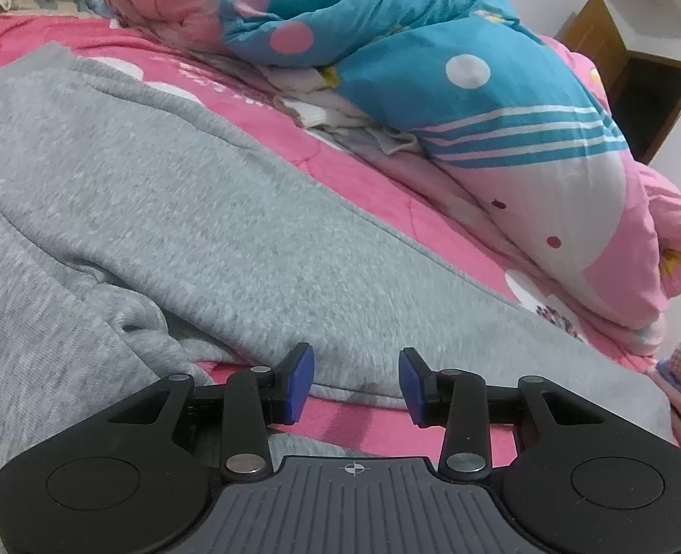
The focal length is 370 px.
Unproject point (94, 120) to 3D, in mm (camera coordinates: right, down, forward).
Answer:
(-178, -110, 207)

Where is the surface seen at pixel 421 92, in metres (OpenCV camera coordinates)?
(0.109, -0.249, 0.453)

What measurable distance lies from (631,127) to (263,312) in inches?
111.66

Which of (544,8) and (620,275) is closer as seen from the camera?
(620,275)

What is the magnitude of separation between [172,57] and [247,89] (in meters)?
0.14

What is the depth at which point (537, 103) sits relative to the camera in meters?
0.40

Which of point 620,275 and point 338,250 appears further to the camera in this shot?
point 620,275

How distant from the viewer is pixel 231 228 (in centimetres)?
21.9

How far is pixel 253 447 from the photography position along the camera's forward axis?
0.226ft

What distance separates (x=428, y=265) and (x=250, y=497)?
29.5 centimetres

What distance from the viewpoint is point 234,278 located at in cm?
18.3

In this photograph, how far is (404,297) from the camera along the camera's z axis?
0.863ft

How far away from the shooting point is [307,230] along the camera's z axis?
0.894 ft

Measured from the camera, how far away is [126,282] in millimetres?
130

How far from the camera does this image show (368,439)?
15.6 centimetres

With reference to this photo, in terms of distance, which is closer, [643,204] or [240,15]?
[643,204]

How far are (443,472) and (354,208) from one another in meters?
0.29
